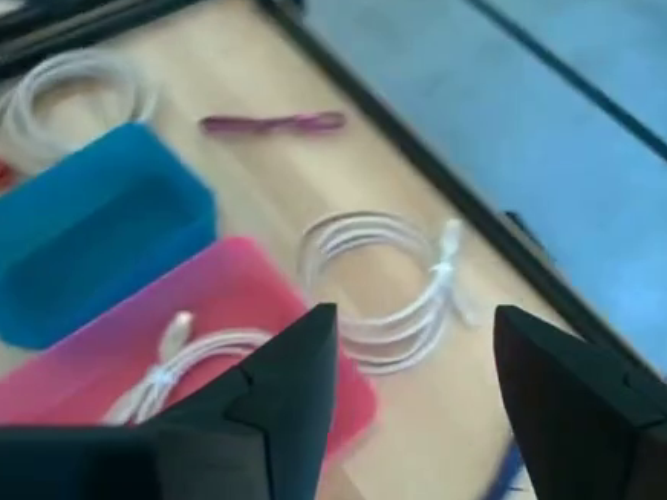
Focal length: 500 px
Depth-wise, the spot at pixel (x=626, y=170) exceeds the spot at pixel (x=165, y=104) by 1.01 meters.
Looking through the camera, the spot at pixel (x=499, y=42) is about 1.82 meters away.
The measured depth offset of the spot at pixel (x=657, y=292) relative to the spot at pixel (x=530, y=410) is 1.29 meters.
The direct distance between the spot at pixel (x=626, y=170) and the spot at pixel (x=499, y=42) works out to 0.68 meters.
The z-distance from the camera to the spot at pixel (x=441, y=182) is 0.51 meters.
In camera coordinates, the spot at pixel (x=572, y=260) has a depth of 1.42 meters.
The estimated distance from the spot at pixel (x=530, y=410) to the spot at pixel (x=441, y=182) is 0.44 meters.
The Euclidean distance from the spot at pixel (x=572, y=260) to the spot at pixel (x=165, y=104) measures 1.26 meters.
